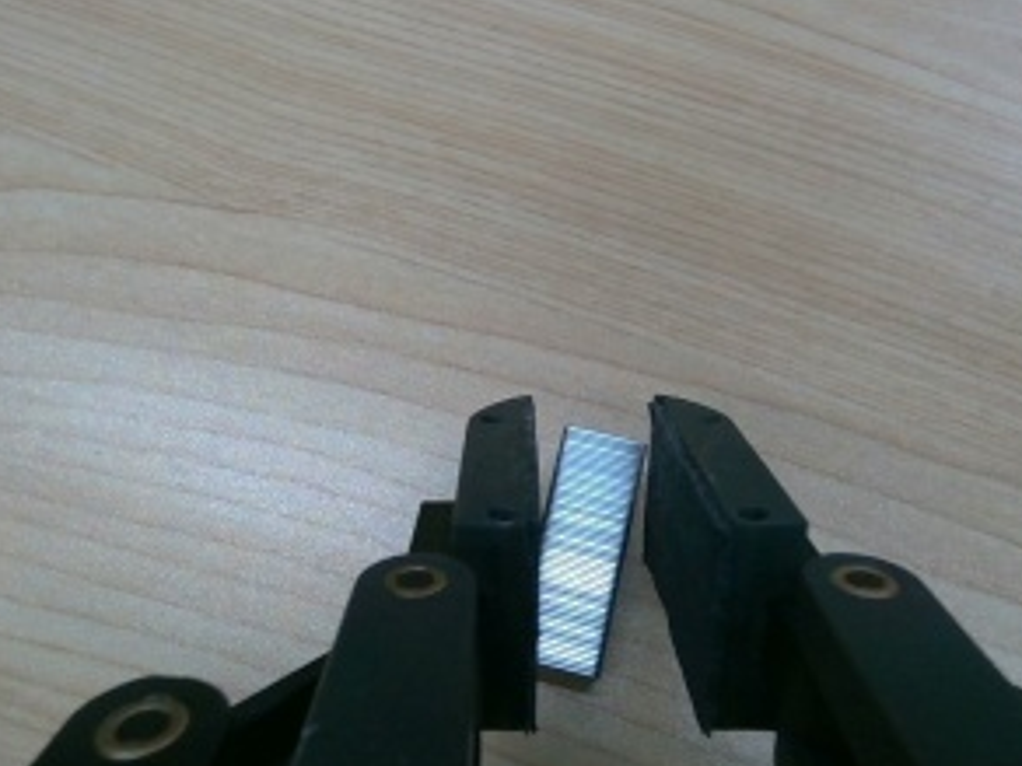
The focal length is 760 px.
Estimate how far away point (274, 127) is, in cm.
14.7
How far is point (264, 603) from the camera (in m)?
0.11
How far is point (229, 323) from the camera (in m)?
0.13
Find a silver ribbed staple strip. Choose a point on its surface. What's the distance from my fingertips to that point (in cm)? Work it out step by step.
Where the fingertips would meet: at (586, 470), depth ~ 11.2 cm
Silver ribbed staple strip: at (596, 473), depth ~ 9.8 cm
Ahead = object depth - fingertip depth = 9.8 - 11.2 = -1.4 cm
Right of the fingertips ~ 0.0 cm
Down from the fingertips ~ -0.1 cm
Total distance = sqrt(ahead**2 + right**2 + down**2) = sqrt((-1.4)**2 + 0.0**2 + (-0.1)**2) = 1.4 cm
